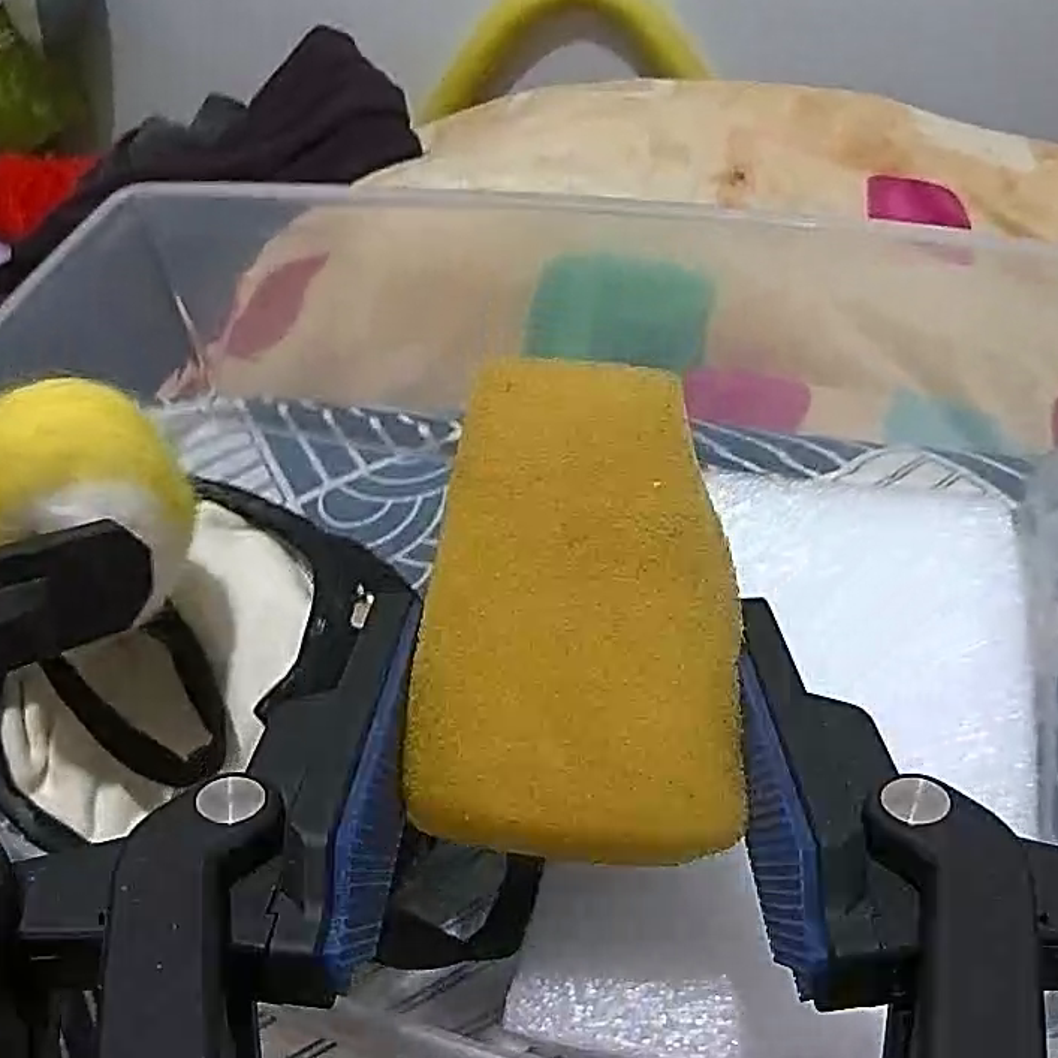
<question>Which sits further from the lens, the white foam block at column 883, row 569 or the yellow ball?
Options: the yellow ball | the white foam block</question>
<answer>the white foam block</answer>
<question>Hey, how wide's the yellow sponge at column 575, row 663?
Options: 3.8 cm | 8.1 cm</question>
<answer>3.8 cm</answer>
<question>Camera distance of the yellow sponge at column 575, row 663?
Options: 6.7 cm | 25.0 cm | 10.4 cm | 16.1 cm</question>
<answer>10.4 cm</answer>
